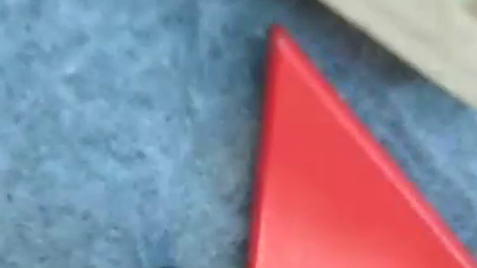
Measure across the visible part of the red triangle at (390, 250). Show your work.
Real size: about 4.0 cm
Edge pixels: (251, 236), (474, 259)
Size in the image = sqrt((474 - 251)^2 + (259 - 236)^2) = 224 px
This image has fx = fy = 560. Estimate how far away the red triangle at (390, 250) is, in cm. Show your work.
Depth = focal length * real size / size in the image = 560 * 4.0 / 224 = 10.0 cm
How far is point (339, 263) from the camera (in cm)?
10.0
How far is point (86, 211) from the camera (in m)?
0.108
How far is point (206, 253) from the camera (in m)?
0.111
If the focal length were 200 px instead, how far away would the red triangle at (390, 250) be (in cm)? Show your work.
Depth = focal length * real size / size in the image = 200 * 4.0 / 224 = 3.6 cm
